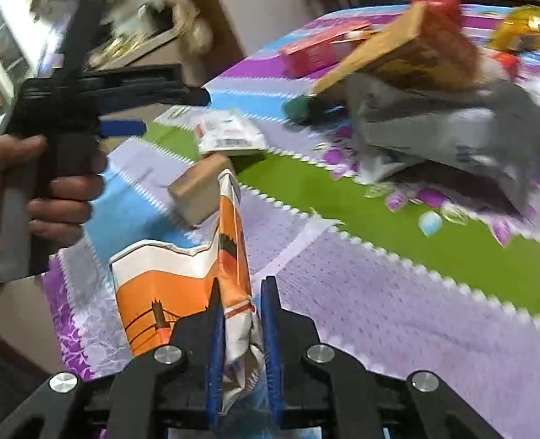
Query: What's the range from the camera to the tablecloth seen at column 436, row 329? (in m)
Result: approximately 0.138 meters
Query: Does the orange-and-white wrapper seen at column 182, row 285 appear deeper in the image than the tan block seen at column 200, row 185? True or false?
Result: false
Query: What depth does the camera see the spot at column 177, row 173 at? (in m)
Result: approximately 0.347 meters
Query: What depth would a depth sensor at the camera report for the grey bag seen at column 452, row 131? (in m)
Result: approximately 0.174 meters
Query: Which one is closer to the lens, the spot at column 123, row 195 or the spot at column 400, row 430, in this image?
Result: the spot at column 400, row 430
Query: How much extra distance from the camera does the spot at column 240, row 88 have compared with the spot at column 463, row 174? (in m)
Result: approximately 0.274 meters
Query: distance camera the spot at column 28, row 223
(in m)
Result: approximately 0.184 meters
Query: Need depth of the spot at column 364, row 266 from the camera. (in m)
Result: approximately 0.181 meters
